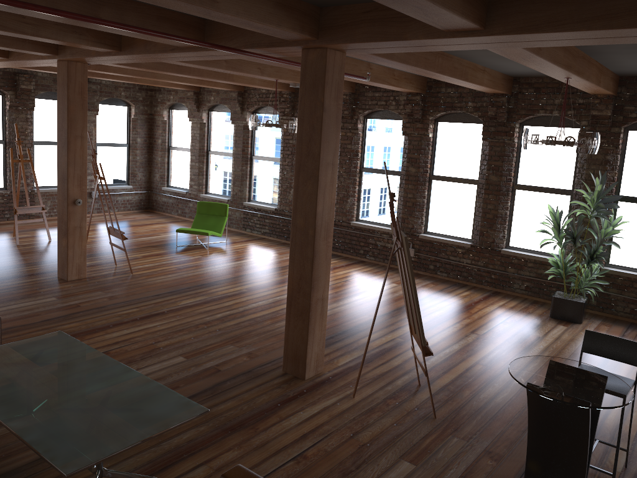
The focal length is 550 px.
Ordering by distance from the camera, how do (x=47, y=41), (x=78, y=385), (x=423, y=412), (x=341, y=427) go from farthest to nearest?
(x=47, y=41) > (x=423, y=412) > (x=341, y=427) > (x=78, y=385)

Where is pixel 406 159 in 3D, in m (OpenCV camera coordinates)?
(1.56, -0.97, 9.78)

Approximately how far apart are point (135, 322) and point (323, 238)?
9.03ft

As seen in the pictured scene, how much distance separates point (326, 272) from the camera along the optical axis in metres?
5.27

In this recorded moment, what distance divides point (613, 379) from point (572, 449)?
51 cm

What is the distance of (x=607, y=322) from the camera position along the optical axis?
7.67 meters

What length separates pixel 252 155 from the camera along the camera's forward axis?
12.3 meters

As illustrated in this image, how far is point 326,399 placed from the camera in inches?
194

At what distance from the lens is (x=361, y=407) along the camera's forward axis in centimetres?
481

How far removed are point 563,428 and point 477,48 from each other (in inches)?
111

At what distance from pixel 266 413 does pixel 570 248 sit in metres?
5.68

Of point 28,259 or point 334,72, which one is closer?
point 334,72

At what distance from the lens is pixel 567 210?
836 centimetres

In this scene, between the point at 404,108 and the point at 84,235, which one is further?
the point at 404,108

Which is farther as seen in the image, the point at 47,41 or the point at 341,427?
the point at 47,41

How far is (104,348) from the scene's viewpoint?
5.69m

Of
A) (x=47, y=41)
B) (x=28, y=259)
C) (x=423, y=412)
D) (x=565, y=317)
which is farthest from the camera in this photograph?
(x=28, y=259)

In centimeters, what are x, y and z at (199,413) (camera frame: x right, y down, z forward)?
(-74, 125, 345)

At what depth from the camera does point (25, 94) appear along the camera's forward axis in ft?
37.9

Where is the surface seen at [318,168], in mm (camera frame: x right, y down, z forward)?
(3, -401, 4961)

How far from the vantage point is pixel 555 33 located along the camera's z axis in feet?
11.7

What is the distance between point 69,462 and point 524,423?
3618 millimetres

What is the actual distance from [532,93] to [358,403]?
571 centimetres
